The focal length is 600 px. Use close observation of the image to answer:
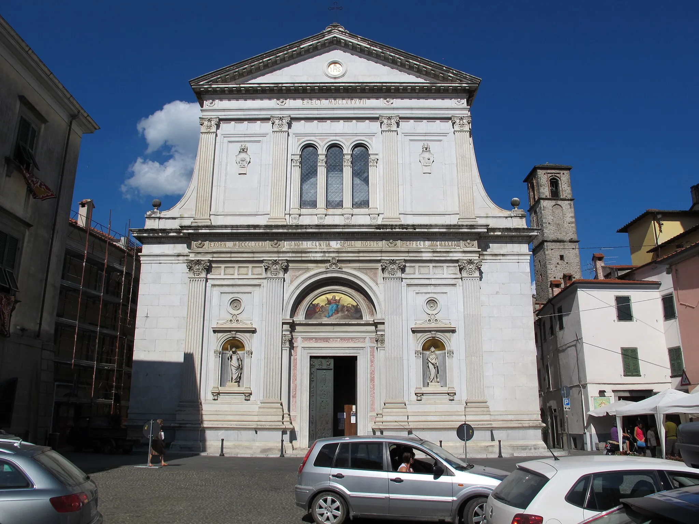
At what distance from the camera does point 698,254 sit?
2662cm

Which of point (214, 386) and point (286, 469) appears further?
point (214, 386)

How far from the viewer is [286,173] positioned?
2892 centimetres

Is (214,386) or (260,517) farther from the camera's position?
(214,386)

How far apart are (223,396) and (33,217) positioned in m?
11.3

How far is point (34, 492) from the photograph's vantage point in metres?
6.72

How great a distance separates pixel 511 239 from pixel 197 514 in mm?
20407

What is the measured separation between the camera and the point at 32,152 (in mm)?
18781

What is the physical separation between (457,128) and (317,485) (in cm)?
2227

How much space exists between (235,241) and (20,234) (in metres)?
10.7

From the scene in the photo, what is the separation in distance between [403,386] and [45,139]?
16682mm

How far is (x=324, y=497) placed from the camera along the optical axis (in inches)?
424

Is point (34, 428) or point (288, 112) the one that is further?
point (288, 112)

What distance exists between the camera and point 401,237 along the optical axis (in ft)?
90.6

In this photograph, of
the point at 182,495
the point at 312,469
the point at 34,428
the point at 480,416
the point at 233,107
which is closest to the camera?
the point at 312,469

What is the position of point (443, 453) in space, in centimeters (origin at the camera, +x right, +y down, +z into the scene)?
(180, 365, 1145)

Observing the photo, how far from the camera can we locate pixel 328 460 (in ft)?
36.4

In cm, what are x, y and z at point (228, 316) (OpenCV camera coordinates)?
(-550, 247, 2725)

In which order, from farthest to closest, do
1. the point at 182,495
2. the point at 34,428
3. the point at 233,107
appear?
the point at 233,107, the point at 34,428, the point at 182,495

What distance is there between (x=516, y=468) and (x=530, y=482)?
84 centimetres

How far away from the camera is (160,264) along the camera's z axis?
1102 inches

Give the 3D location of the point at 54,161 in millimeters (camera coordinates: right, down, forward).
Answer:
(-9832, -3346, 20000)

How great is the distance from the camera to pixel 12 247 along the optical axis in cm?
1767
